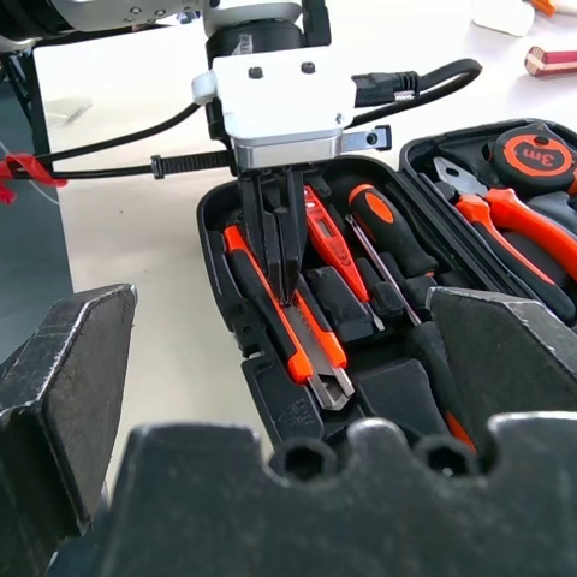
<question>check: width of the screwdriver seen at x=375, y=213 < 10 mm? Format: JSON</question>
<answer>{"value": false}</answer>
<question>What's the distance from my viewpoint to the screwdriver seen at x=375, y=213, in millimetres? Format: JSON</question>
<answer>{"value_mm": 295}</answer>
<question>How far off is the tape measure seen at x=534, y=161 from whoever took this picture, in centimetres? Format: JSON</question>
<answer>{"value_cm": 31.5}</answer>
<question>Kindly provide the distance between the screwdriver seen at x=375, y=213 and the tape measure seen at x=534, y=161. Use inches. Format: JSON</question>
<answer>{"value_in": 4.7}</answer>
